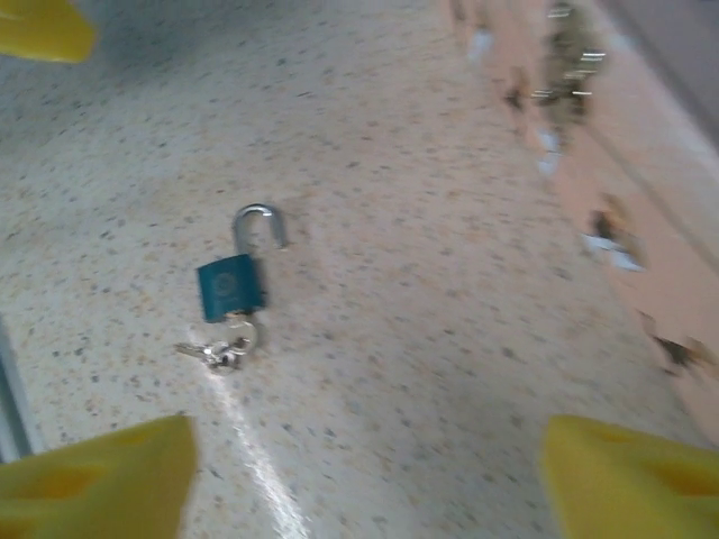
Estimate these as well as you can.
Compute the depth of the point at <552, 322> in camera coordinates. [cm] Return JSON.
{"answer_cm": 16.4}
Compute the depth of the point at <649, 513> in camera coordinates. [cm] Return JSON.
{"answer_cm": 6.1}
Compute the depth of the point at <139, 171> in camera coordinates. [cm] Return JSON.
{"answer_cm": 22.5}
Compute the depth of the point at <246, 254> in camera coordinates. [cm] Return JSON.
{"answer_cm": 19.8}
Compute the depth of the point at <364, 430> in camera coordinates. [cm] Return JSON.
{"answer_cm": 16.9}
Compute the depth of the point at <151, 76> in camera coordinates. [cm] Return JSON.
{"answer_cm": 24.0}
